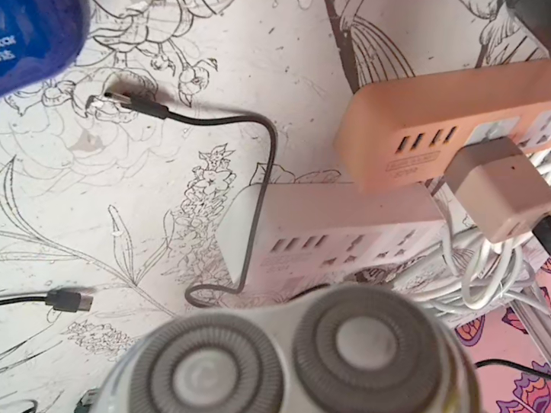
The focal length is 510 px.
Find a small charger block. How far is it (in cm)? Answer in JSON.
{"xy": [501, 185], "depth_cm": 27.0}
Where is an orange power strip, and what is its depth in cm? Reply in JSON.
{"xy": [407, 129], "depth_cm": 24.9}
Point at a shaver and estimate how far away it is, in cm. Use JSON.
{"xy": [280, 399], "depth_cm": 6.6}
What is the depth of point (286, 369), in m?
0.069
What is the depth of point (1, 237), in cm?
23.2
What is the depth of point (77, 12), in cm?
14.1
